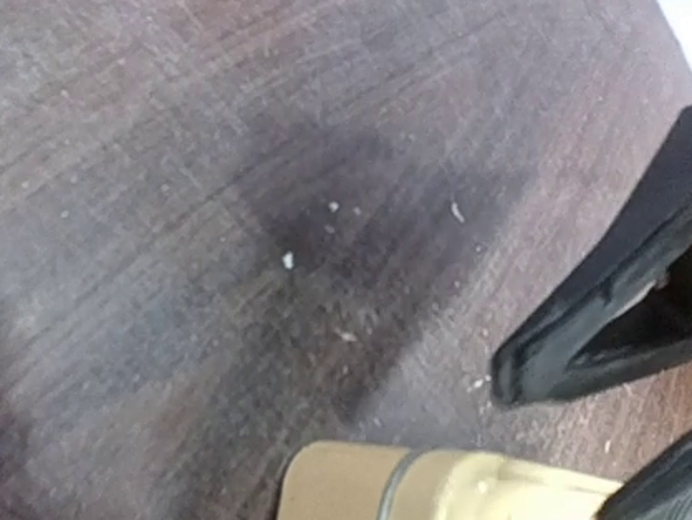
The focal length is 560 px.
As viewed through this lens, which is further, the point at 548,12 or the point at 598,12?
the point at 598,12

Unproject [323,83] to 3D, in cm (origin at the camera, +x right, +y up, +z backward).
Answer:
(-0.7, 5.1, -15.7)

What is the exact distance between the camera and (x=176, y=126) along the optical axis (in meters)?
0.127

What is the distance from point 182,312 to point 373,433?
60mm

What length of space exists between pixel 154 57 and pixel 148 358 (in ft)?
0.237

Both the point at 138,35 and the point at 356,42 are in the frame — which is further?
the point at 356,42

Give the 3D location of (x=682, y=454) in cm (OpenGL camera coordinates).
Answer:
(5.0, -2.8, -6.9)

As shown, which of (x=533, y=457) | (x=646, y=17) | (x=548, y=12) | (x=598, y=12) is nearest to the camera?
(x=533, y=457)

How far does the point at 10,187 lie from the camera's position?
101 mm

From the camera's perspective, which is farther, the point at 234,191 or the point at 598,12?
the point at 598,12

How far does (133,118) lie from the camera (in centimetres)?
12.0

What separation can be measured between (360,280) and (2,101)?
100 millimetres

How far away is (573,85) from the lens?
25.4cm

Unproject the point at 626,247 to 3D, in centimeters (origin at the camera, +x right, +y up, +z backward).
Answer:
(5.3, 0.3, -9.6)

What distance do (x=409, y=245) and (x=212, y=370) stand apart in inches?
2.79

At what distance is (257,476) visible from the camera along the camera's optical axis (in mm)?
121

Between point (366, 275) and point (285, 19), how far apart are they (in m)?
0.079

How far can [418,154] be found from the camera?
0.569 feet

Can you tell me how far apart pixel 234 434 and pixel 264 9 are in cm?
11.5

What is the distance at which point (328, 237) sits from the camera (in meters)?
0.147

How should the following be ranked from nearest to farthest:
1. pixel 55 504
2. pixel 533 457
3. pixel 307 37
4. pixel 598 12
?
pixel 55 504, pixel 307 37, pixel 533 457, pixel 598 12

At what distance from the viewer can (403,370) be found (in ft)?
0.502

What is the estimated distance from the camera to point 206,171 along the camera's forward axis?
0.425 feet
